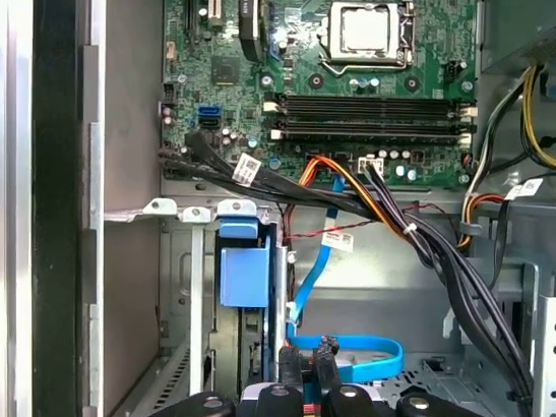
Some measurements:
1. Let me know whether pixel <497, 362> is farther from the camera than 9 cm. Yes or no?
yes
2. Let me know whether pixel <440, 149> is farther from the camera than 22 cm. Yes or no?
yes
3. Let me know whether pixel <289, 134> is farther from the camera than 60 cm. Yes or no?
no
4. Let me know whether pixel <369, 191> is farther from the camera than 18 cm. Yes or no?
yes
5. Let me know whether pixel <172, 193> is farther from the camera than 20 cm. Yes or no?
yes
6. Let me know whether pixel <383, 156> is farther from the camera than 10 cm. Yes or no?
yes
